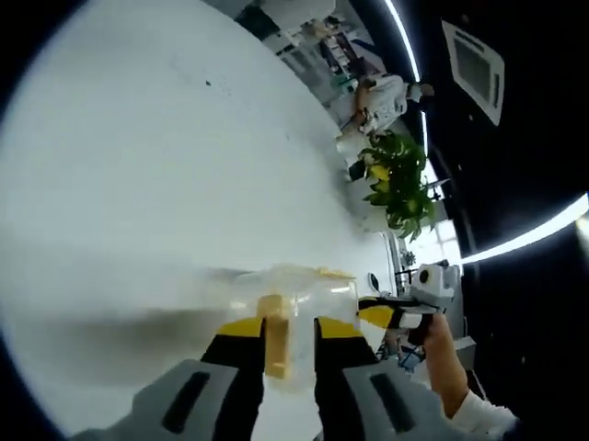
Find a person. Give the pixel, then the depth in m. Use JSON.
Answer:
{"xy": [382, 96], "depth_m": 1.008}

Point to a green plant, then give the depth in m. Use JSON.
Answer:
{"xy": [396, 184], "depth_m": 0.511}

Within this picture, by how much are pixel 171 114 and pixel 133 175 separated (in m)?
0.094

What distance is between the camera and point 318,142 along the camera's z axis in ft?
1.900

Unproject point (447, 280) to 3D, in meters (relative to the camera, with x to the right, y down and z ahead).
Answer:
(0.255, 0.087, 0.231)

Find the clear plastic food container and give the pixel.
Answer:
(296, 296)

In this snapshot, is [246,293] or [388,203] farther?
[388,203]

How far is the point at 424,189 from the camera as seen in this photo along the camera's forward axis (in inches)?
19.35

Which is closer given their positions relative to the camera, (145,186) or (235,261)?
(145,186)

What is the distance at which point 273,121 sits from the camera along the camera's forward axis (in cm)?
36.1

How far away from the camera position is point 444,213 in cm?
399.6

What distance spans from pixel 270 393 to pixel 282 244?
0.665 feet

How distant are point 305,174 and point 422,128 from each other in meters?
5.581

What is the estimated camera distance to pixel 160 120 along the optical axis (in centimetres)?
14.7

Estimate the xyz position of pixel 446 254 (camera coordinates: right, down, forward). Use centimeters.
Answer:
(387.5, 65.9, 366.4)

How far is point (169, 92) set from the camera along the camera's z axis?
0.158 meters

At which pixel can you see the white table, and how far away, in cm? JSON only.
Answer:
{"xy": [156, 184], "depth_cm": 13.8}

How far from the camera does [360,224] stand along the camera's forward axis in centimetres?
63.4

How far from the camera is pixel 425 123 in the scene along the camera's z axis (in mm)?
3630

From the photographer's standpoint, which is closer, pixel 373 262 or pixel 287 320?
pixel 287 320

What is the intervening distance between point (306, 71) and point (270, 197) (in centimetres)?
272.1

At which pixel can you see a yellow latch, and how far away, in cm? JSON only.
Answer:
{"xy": [275, 336], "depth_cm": 11.0}
